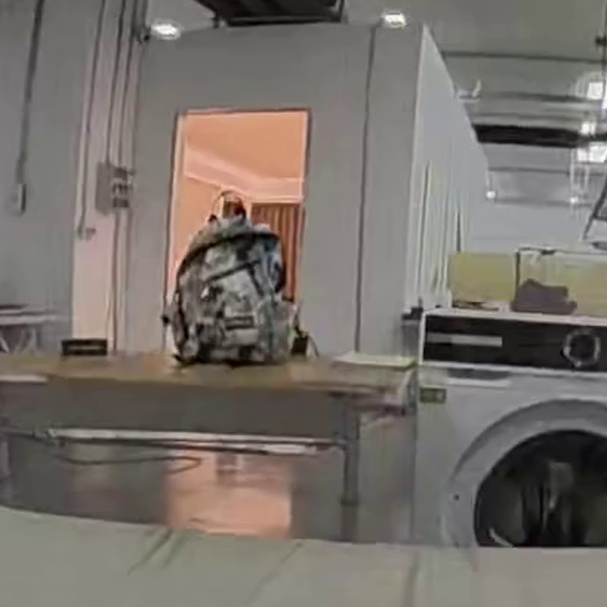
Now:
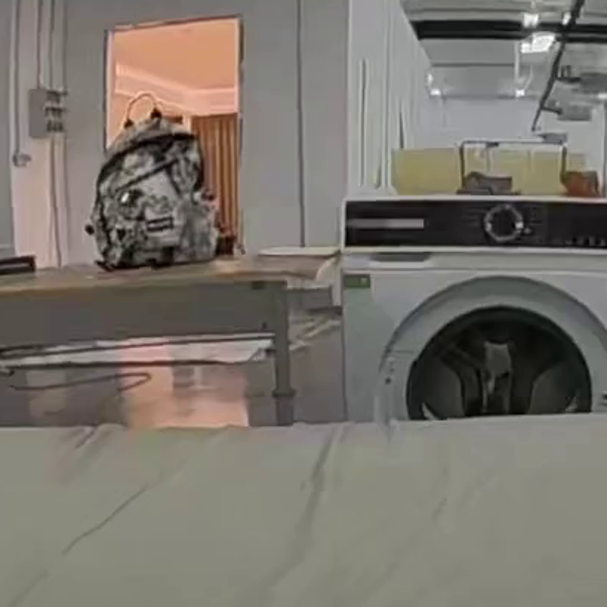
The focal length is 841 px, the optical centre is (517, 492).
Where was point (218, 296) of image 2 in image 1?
[293, 402]
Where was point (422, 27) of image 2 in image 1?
[483, 130]
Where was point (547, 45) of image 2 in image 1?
[603, 154]
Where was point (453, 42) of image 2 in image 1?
[512, 147]
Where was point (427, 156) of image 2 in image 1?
[482, 260]
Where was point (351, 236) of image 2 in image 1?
[428, 349]
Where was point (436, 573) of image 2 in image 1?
out of view
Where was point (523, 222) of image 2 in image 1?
[600, 347]
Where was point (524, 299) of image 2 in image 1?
[597, 424]
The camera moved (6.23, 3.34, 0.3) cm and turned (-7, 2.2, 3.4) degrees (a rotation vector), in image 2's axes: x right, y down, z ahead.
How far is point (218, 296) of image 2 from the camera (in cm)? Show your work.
Same point in image 1: (293, 402)
Lens distortion: too large to triangulate
Estimated depth ≈ 132.7 cm
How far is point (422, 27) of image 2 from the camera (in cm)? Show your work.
Same point in image 1: (483, 130)
Lens distortion: too large to triangulate
Estimated depth ≈ 734.3 cm
